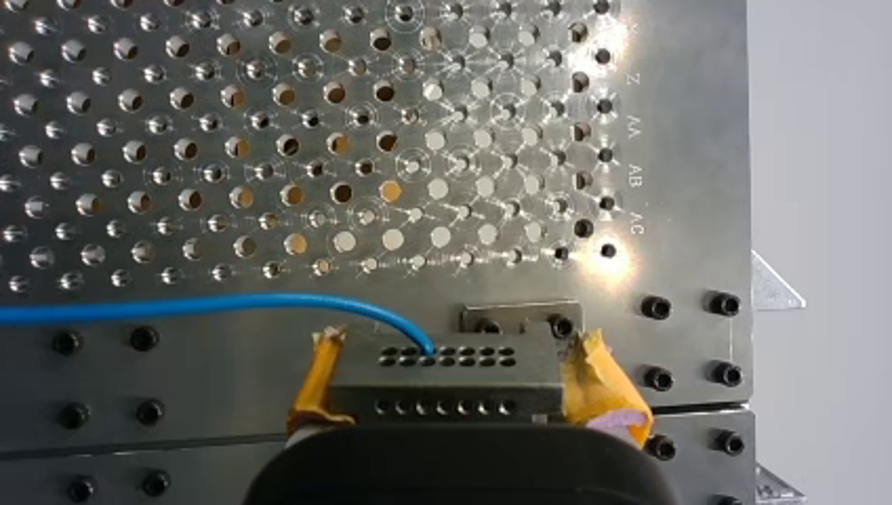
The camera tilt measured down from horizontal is 86 degrees.
